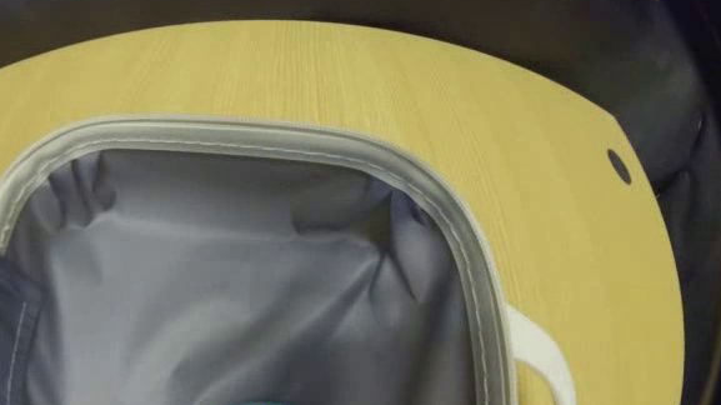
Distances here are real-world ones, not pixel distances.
- Find the distance between pixel [170, 311] and pixel [265, 381].
- ~62 millimetres
- Find the distance between pixel [285, 253] and pixel [205, 14].
- ~328 millimetres
- Find the distance between pixel [244, 281] and pixel [314, 241].
- ~44 millimetres
- Checking: how far is pixel [314, 241] from my camera right now?
- ~205 millimetres
